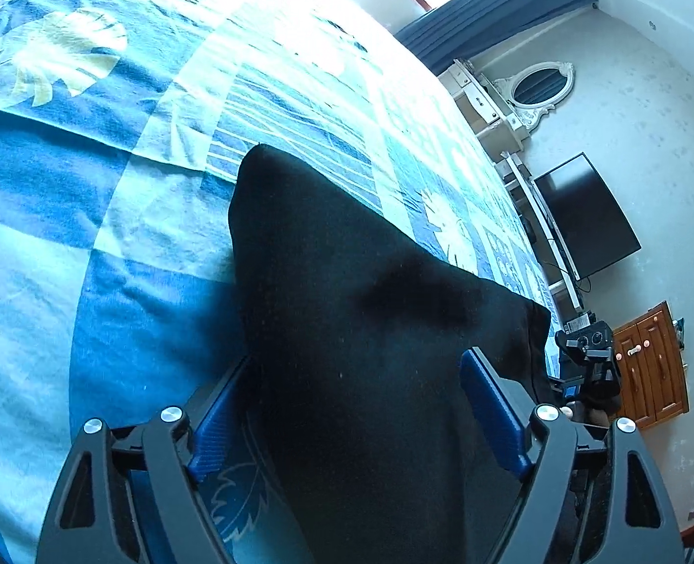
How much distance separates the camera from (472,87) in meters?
2.147

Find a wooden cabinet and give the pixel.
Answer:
[652, 363]

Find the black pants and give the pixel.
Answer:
[361,299]

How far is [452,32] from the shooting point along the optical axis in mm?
2082

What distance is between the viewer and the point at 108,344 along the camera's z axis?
7.7 cm

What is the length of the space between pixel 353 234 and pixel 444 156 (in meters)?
0.477

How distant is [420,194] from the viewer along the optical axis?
32.2cm

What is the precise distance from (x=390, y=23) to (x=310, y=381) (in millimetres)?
3226

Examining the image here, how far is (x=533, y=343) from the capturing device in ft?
0.856

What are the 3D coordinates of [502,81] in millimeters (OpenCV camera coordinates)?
(1595, -2074, 2323)

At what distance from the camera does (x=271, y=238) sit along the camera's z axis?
0.332 feet

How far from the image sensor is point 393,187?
0.908ft

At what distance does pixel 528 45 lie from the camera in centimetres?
213.5

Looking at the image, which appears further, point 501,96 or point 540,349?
point 501,96

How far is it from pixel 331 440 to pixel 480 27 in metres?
3.455

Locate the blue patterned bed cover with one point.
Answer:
(65, 230)

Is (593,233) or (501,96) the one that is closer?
(593,233)

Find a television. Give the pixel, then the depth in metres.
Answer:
(588, 220), 1.502 metres

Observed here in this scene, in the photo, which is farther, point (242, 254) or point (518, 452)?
point (242, 254)

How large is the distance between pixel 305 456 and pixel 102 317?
0.084 m

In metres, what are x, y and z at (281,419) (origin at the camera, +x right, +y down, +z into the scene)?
(-0.022, 0.046, 0.093)
